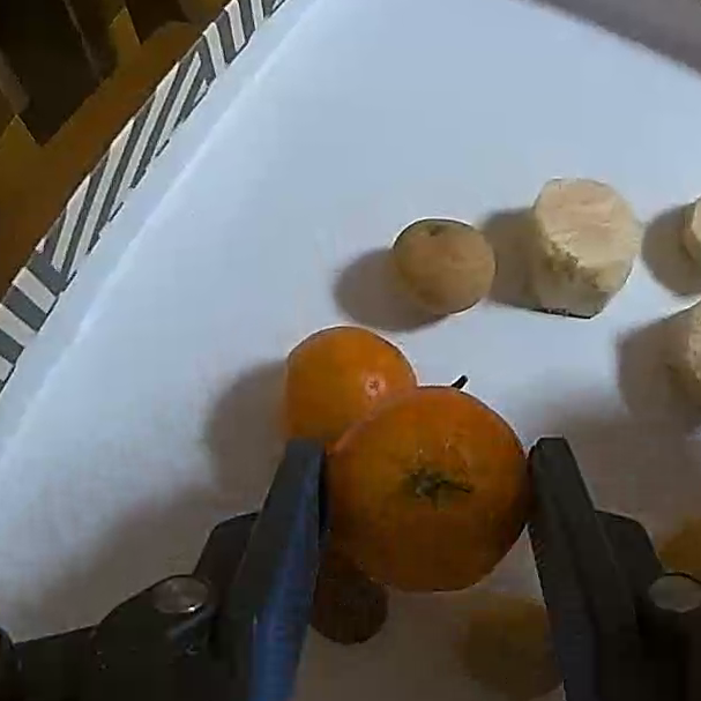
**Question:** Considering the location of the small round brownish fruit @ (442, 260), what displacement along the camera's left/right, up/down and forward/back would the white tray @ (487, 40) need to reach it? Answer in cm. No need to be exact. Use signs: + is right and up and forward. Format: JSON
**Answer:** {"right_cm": -2, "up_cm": -7, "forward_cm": -6}

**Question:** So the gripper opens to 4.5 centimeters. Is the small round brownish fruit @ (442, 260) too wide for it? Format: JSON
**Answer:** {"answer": false}

